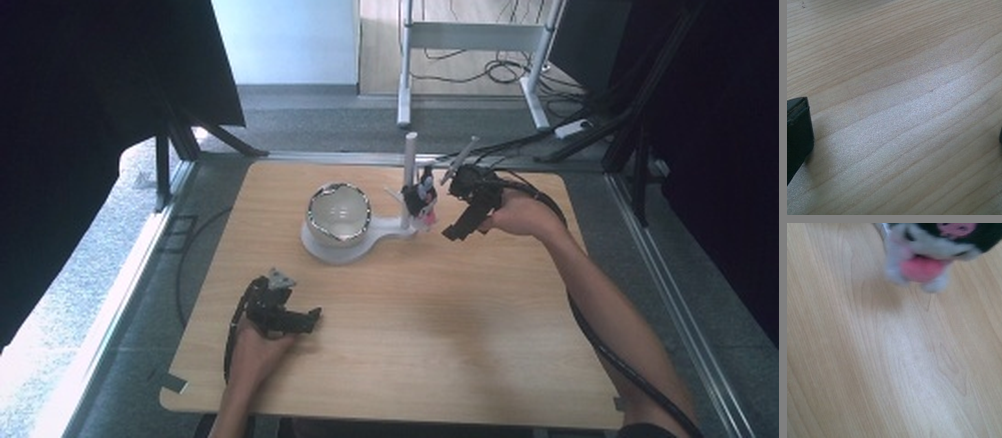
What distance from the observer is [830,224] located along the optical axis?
254 mm

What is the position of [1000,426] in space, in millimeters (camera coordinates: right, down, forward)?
(113, 103, 279)

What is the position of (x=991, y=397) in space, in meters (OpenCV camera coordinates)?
(0.104, 0.072, 0.279)

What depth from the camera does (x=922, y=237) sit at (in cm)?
16.2

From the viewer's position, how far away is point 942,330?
27.3cm

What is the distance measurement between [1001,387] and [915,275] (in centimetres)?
17.0

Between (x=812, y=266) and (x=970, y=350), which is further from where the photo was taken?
(x=970, y=350)

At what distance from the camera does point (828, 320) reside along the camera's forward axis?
0.248 m

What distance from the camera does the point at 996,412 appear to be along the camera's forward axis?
27.9 cm

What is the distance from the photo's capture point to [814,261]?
0.248 m

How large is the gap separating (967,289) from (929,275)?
0.336 feet

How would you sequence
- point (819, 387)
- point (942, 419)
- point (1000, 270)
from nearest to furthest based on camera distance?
point (819, 387) → point (942, 419) → point (1000, 270)

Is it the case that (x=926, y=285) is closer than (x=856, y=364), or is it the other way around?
(x=926, y=285)

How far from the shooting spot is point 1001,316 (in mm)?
289

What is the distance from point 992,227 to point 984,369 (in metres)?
0.170

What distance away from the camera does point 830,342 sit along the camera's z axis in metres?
0.247

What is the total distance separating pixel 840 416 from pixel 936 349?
0.120 metres

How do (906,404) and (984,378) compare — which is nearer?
(906,404)

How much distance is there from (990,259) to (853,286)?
0.525 feet

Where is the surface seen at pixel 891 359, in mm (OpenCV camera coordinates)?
(-3, 30, 259)

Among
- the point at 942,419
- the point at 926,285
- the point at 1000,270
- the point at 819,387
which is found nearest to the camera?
the point at 926,285

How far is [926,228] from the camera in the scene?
0.158 meters

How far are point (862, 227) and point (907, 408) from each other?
19.7 cm
